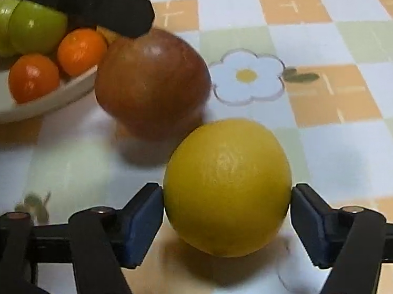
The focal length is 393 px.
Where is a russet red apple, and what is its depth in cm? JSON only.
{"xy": [151, 80], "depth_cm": 19.3}
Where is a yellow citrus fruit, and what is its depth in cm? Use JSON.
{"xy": [228, 186], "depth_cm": 12.3}
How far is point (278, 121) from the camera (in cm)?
23.2
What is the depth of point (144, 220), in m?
0.11
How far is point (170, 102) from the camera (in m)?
0.20
